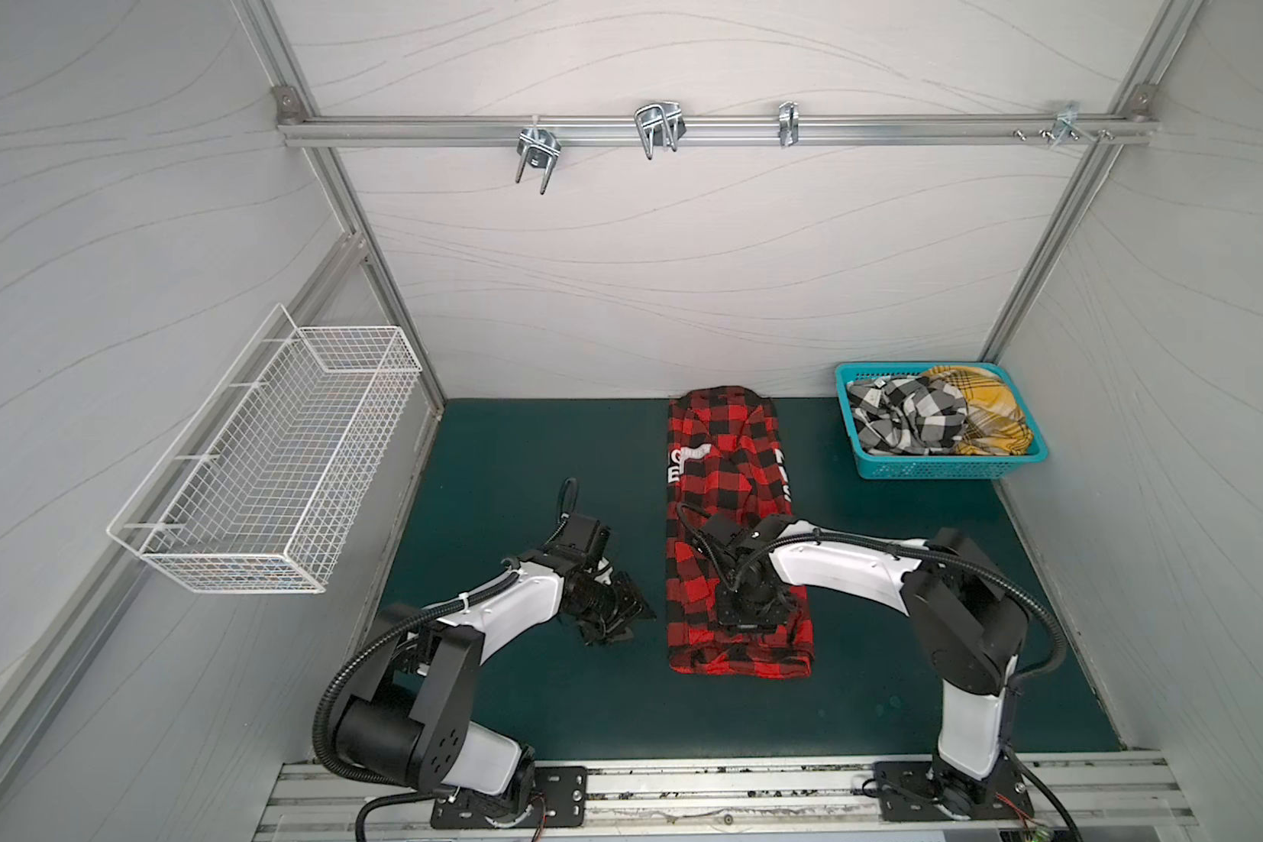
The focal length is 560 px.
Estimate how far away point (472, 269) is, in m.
1.019
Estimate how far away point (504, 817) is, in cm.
68.8
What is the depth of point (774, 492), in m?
1.070
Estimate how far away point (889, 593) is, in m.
0.535
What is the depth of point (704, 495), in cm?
104.9
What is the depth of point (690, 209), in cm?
94.1
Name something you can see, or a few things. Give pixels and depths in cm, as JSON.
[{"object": "teal plastic basket", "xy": [847, 372], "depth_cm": 117.1}, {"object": "yellow plaid shirt", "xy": [996, 422], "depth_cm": 105.2}, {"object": "aluminium horizontal rail", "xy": [285, 134], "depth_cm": 80.0}, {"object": "white wire basket", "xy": [277, 485], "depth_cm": 70.0}, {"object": "black white checkered shirt", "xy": [902, 413], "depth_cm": 111.5}, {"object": "aluminium corner frame post", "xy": [326, 162], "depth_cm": 85.7}]
